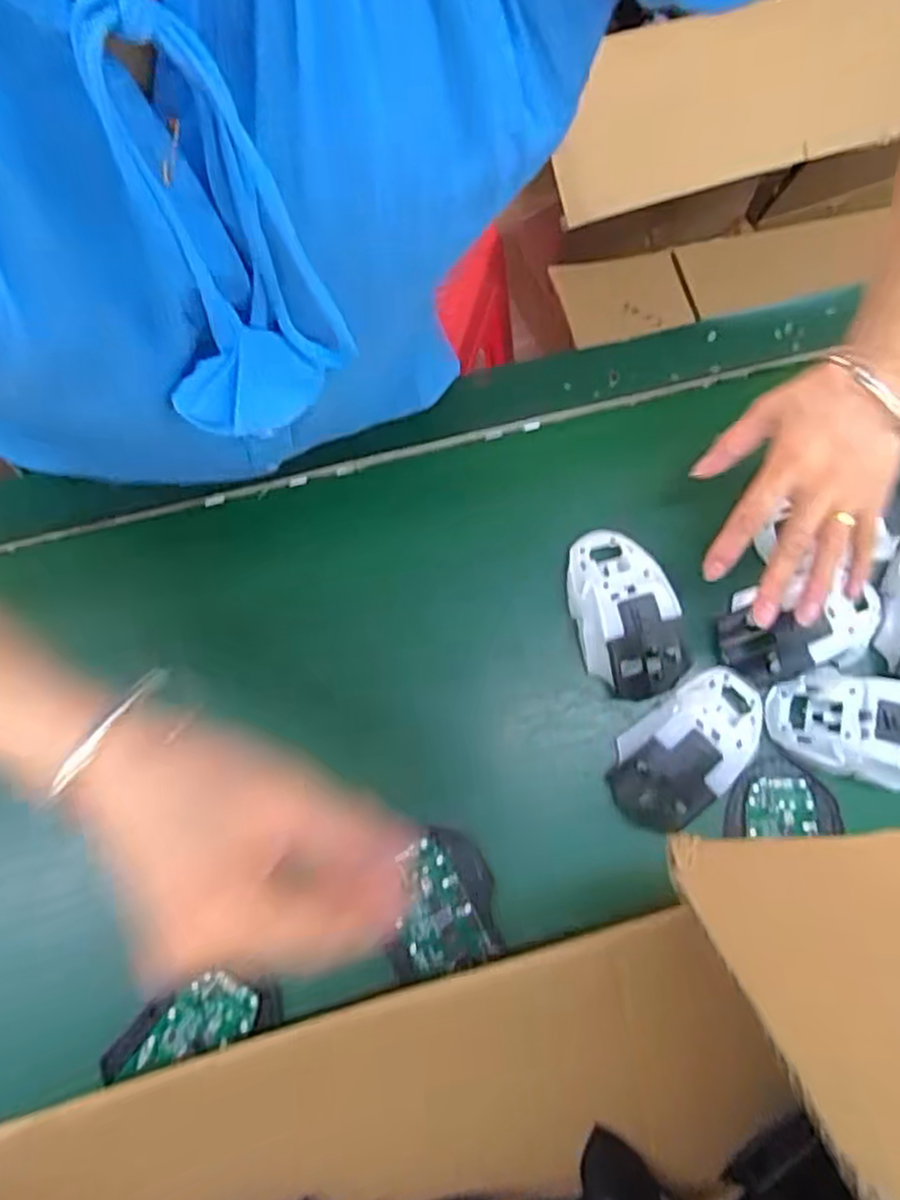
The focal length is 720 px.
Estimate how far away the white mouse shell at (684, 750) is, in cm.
46.1
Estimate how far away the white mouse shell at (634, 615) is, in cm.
48.6
